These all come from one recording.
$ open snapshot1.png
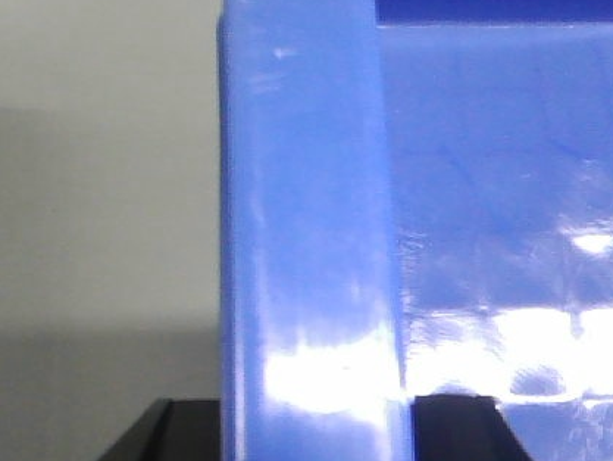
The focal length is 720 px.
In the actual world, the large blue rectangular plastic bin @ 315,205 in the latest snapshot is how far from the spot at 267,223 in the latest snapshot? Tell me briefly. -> 0.6 centimetres or so.
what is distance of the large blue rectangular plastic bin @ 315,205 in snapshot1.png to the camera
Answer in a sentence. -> I'd say 8.7 centimetres.
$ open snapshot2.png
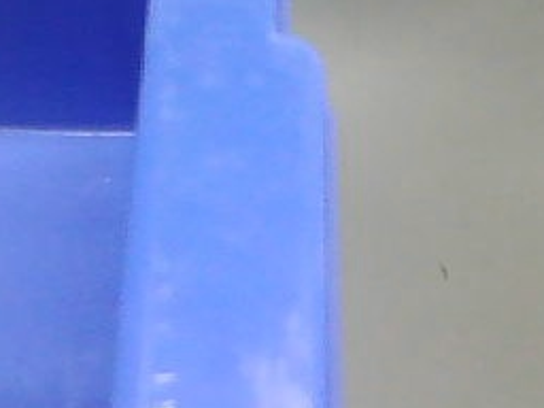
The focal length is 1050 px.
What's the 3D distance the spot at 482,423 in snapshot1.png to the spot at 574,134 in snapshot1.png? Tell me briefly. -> Close to 21.4 centimetres.
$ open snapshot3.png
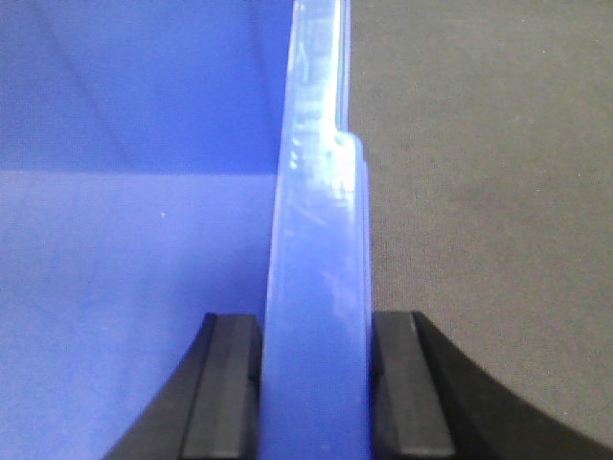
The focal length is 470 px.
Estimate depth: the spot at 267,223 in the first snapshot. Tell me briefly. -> 8.6 centimetres from the camera.
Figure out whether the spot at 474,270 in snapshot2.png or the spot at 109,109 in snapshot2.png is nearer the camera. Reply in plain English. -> The spot at 109,109 in snapshot2.png, by the look of it.
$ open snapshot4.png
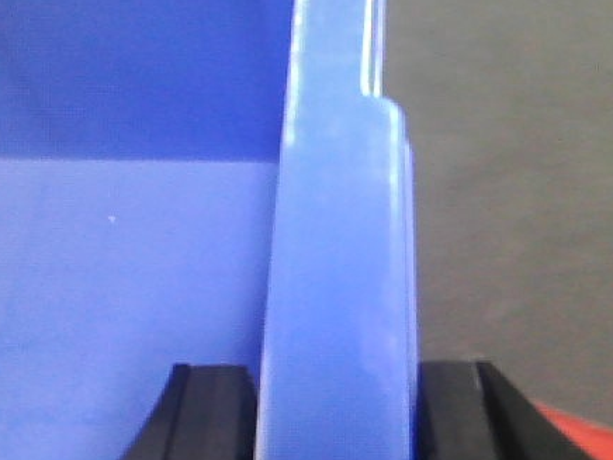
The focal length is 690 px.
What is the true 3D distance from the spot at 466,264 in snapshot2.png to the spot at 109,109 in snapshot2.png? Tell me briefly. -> 121.1 centimetres or so.
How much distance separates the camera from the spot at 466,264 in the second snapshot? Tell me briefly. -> 148.3 centimetres or so.
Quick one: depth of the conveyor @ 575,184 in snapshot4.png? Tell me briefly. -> Maybe 50.5 centimetres.
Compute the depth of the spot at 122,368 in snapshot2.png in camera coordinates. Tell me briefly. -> Close to 11.4 centimetres.
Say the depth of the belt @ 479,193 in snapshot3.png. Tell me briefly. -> About 53.2 centimetres.
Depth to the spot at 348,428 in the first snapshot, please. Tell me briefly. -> Somewhere near 8.0 centimetres.
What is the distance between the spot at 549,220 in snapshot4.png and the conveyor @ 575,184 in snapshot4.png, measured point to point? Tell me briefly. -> Approximately 4.4 centimetres.
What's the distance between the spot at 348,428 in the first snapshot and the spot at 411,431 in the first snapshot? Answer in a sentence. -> It's about 0.7 centimetres.
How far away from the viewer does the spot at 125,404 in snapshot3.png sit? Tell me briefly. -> Roughly 25.7 centimetres from the viewpoint.
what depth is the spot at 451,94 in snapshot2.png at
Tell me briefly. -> 164.8 centimetres, roughly.
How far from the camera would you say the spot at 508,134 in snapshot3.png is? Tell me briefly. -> Roughly 58.2 centimetres.
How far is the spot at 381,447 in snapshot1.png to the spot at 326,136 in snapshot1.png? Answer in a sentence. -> It comes to 3.7 centimetres.
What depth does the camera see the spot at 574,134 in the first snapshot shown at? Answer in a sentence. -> It's roughly 28.1 centimetres from the lens.
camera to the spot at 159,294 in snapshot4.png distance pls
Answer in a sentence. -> It's roughly 29.5 centimetres from the lens.
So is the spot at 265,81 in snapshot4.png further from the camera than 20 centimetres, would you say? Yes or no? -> yes
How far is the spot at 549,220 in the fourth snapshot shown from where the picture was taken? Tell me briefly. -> 48.2 centimetres or so.
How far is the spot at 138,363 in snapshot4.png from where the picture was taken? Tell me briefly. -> Depth: 28.2 centimetres.
